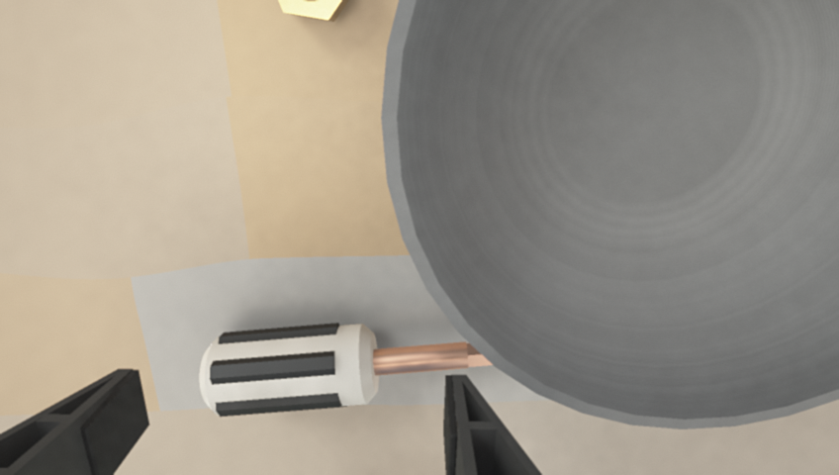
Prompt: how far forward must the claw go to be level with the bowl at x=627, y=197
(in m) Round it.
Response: 0.05 metres.

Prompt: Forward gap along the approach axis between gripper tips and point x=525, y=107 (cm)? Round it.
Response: 5 centimetres.

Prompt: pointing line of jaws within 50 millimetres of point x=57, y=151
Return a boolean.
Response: False

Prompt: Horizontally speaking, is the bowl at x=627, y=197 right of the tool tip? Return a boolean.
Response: True

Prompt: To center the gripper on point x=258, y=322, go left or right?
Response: Left.

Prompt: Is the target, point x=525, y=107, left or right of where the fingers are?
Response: Right.

